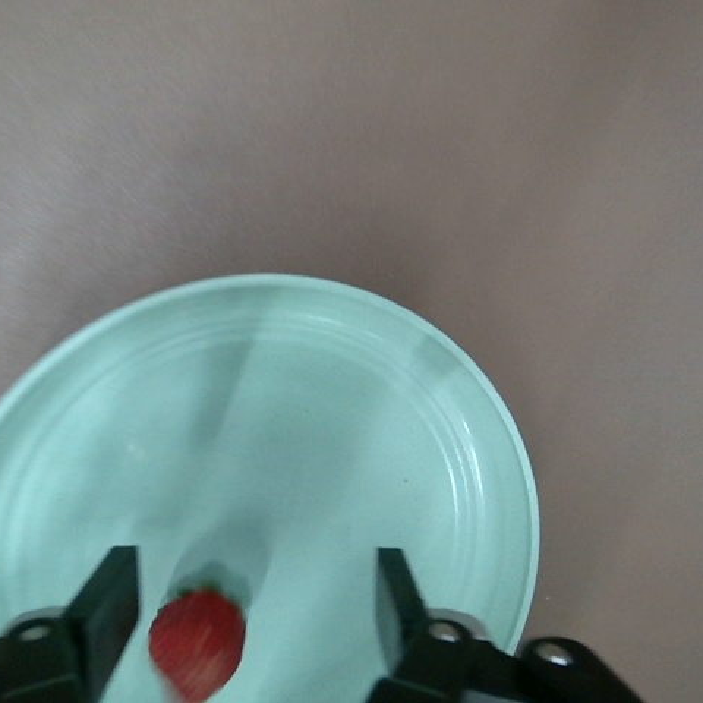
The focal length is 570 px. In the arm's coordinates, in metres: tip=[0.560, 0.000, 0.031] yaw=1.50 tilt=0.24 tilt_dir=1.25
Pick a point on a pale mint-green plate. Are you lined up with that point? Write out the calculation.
Pale mint-green plate: pixel (261, 431)
Where the gripper would land: (241, 523)
Gap right in the picture ≈ 0.009 m
Gap up in the picture ≈ 0.032 m
Picture right, in the arm's axes = (cos(yaw), sin(yaw)) = (cos(1.50), sin(1.50)) = (0.071, 0.997)
Picture up, in the arm's axes = (-sin(yaw), cos(yaw)) = (-0.997, 0.071)
Move = gap right · picture right + gap up · picture up = 0.009 · (0.071, 0.997) + 0.032 · (-0.997, 0.071) = (-0.031, 0.011) m
Goal = tip + move = (0.560, 0.000) + (-0.031, 0.011) = (0.529, 0.011) m
Distance to move = √((-0.031)² + 0.011²) = 0.033 m
Lined up (within 0.02 m)? 0.033 ≥ 0.02, so no
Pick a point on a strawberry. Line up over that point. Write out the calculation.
Strawberry: pixel (198, 630)
Where the gripper would land: (241, 523)
Gap right in the picture ≈ -0.016 m
Gap up in the picture ≈ -0.022 m
Picture right, in the arm's axes = (cos(yaw), sin(yaw)) = (cos(1.50), sin(1.50)) = (0.071, 0.997)
Picture up, in the arm's axes = (-sin(yaw), cos(yaw)) = (-0.997, 0.071)
Move = gap right · picture right + gap up · picture up = -0.016 · (0.071, 0.997) + (-0.022) · (-0.997, 0.071) = (0.021, -0.018) m
Goal = tip + move = (0.560, 0.000) + (0.021, -0.018) = (0.581, -0.018) m
Distance to move = √(0.021² + (-0.018)²) = 0.028 m
Lined up already (within 0.02 m)? 0.028 ≥ 0.02, so no
